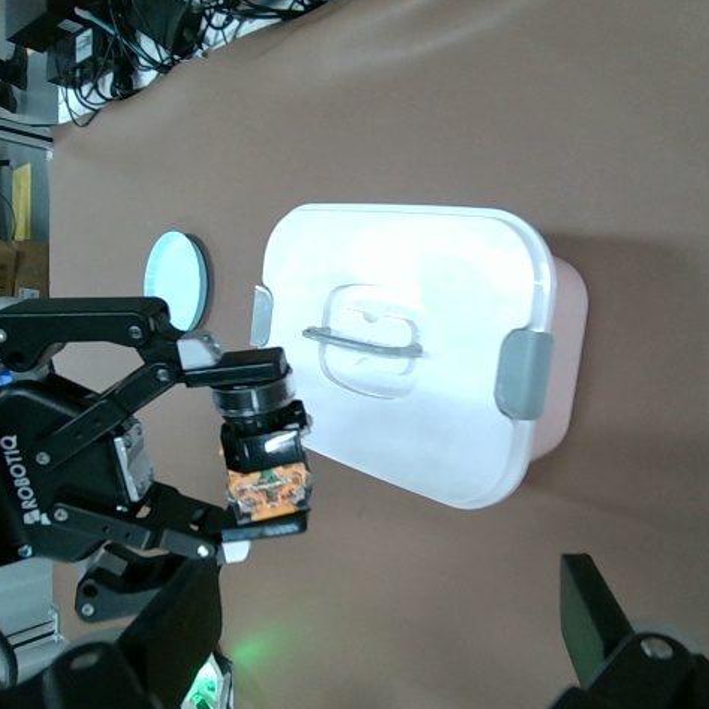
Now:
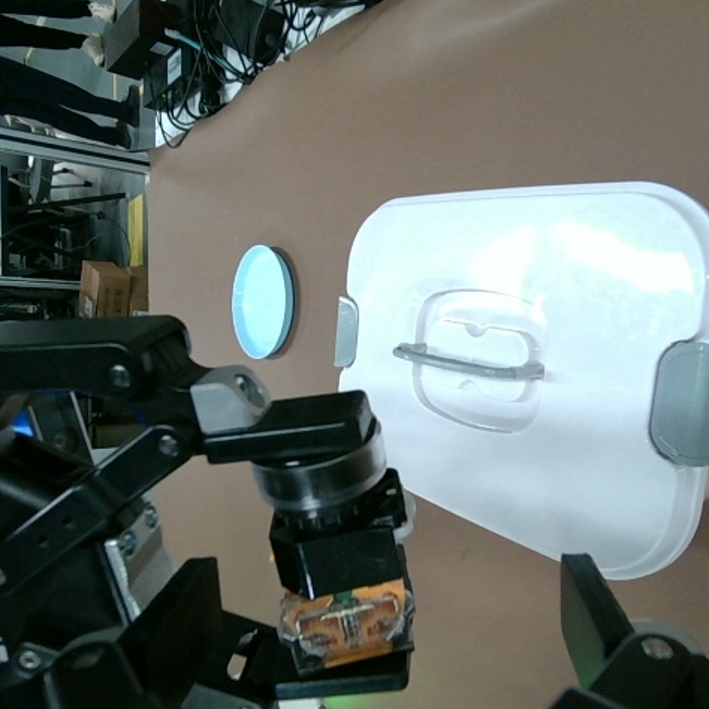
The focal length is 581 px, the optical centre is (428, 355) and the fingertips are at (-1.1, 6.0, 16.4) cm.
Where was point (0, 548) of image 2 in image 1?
[48, 439]
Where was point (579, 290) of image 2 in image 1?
[449, 289]
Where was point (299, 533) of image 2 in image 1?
[240, 433]
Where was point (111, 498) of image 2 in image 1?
[124, 408]
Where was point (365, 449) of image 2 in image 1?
[282, 381]
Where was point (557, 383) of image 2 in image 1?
[430, 360]
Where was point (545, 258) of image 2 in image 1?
[424, 262]
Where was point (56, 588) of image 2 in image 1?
[78, 469]
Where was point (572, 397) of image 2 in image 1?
[441, 370]
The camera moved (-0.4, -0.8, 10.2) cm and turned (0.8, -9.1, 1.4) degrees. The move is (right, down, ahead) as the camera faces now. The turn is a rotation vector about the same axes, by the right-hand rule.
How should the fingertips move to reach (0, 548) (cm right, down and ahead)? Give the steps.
In image 1: (48, 439)
Lens distortion: small
Without the rotation = (48, 439) rotated by (-0.8, 9.1, -1.4) degrees = (170, 447)
Parallax in x = 170 - 0 = 170 px
Pixels from centre = 170 - 428 = -258 px
Depth = (focal length * move right - pixels from centre * move ahead) / parallax = (581 * (-0.4) - (-258) * 10.2) / 170 = (-232.4 - (-2631.6)) / 170 = 2399.2 / 170 = 14.1 cm
Right of the camera = (x - centre x) * depth / focal length = (0 - 428) * 14.1 / 581 = -10.4 cm
Down from the camera = (y - centre y) * depth / focal length = (548 - 355) * 14.1 / 581 = 4.7 cm
From the fingertips = (right, down, depth) - fingertips = (-10.4, 4.7, 14.1) - (-1.1, 6.0, 16.4) = (-9.3, -1.3, -2.3) cm
Between the fingers? no
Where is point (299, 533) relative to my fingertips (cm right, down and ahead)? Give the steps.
In image 1: (240, 433)
Lens distortion: small
Without the rotation = (240, 433) rotated by (-0.8, 9.1, -1.4) degrees = (339, 442)
Parallax in y = 442 - 533 = -91 px
Pixels from centre = 442 - 355 = 87 px
Depth = (focal length * move down - pixels from centre * move ahead) / parallax = (581 * (-0.8) - 87 * 10.2) / (-91) = (-464.8 - 887.4) / (-91) = -1352.2 / (-91) = 14.9 cm
Right of the camera = (x - centre x) * depth / focal length = (299 - 428) * 14.9 / 581 = -3.3 cm
Down from the camera = (y - centre y) * depth / focal length = (533 - 355) * 14.9 / 581 = 4.6 cm
From the fingertips = (right, down, depth) - fingertips = (-3.3, 4.6, 14.9) - (-1.1, 6.0, 16.4) = (-2.2, -1.4, -1.5) cm
Between the fingers? maybe
